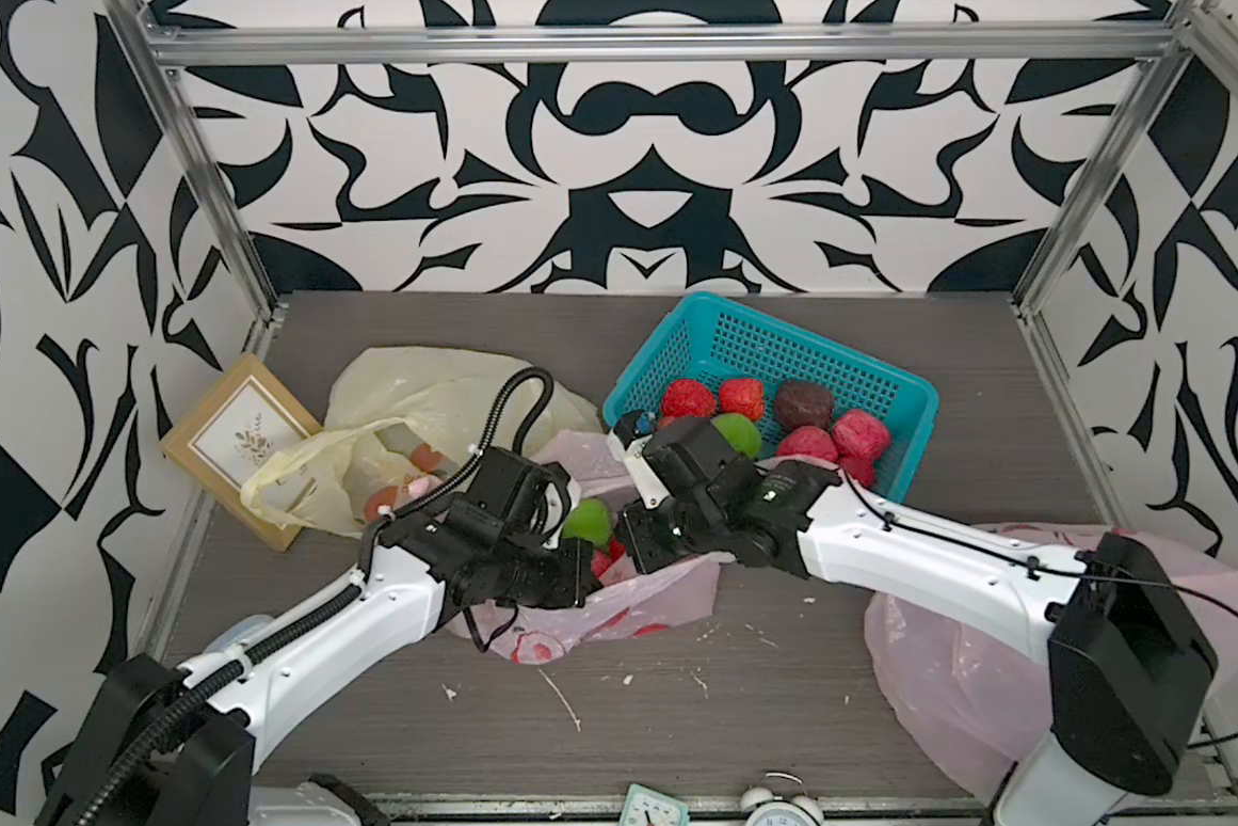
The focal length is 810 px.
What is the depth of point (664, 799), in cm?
78.1
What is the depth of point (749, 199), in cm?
113.8
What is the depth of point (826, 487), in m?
0.605
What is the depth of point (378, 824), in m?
0.659
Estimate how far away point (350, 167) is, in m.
1.090
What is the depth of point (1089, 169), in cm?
108.7
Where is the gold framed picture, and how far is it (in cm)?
(248, 417), 93.0 cm
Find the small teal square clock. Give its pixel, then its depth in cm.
(652, 824), 76.5 cm
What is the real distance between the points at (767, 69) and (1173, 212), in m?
0.508
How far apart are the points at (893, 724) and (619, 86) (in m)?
0.790
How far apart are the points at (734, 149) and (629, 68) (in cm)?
18.2
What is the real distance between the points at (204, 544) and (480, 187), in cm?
58.4
